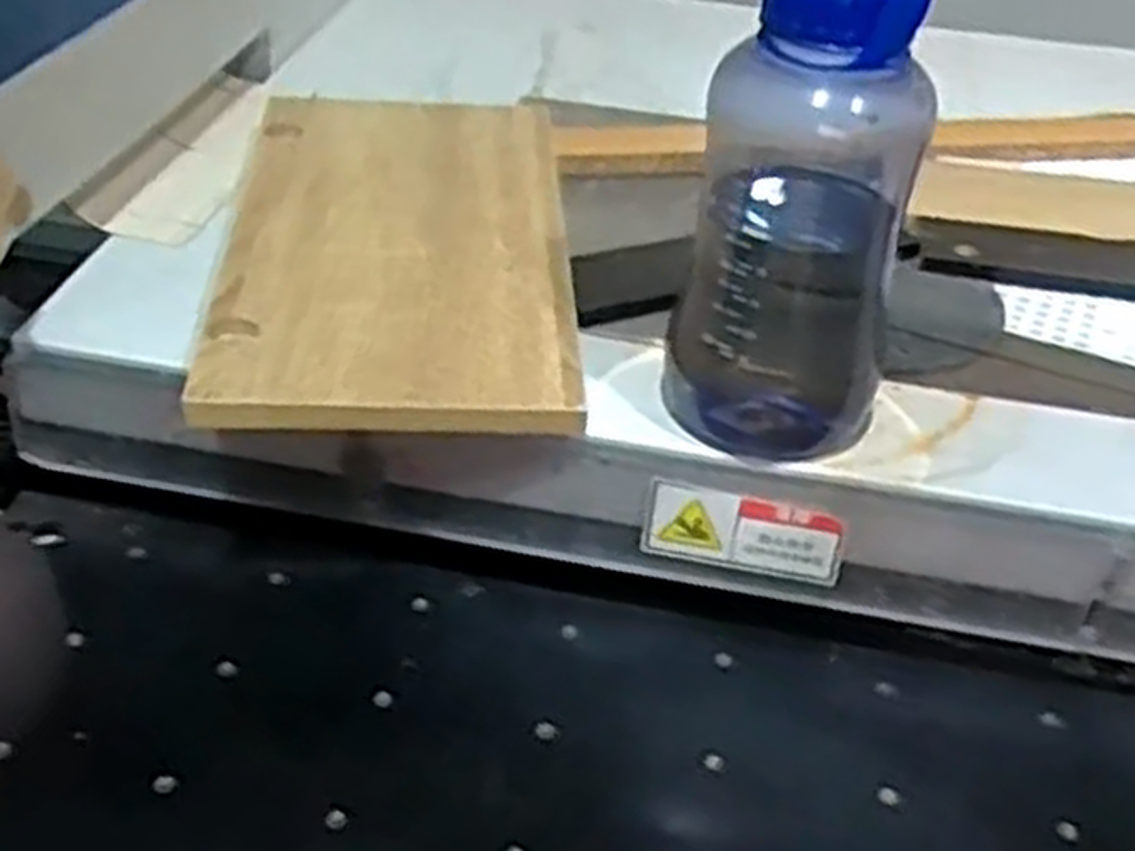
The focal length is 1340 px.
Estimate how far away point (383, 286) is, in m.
0.80
